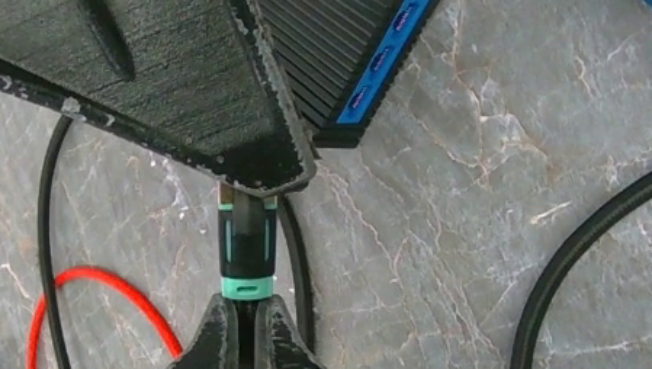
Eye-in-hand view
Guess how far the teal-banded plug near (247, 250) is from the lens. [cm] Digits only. 12.7
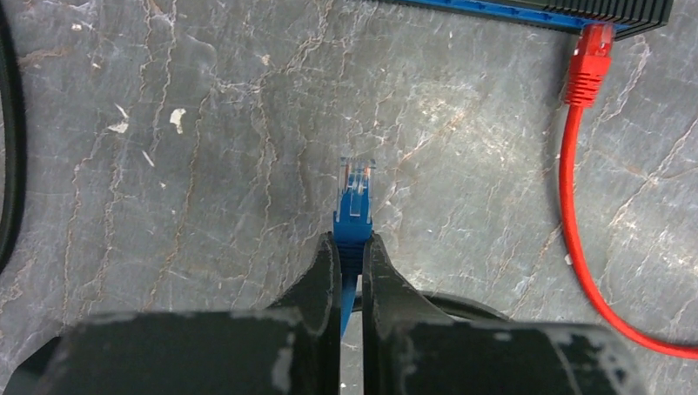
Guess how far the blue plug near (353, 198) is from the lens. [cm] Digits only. 12.7
